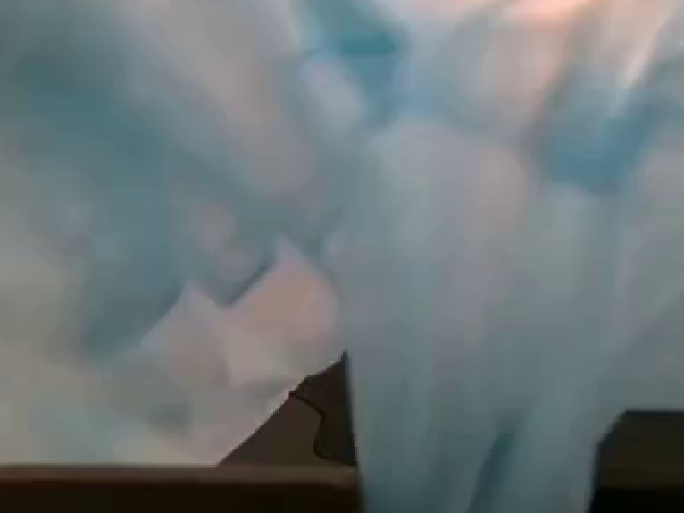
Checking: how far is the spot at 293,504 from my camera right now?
3.5 centimetres
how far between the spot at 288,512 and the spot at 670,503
2.3 centimetres
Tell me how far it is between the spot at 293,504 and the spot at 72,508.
1.4 centimetres
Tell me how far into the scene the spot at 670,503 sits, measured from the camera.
3.5 centimetres
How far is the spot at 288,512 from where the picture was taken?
3.5 centimetres
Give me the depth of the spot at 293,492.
3.6 centimetres
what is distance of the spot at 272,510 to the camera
3.5 centimetres
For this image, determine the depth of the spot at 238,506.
3.5 centimetres
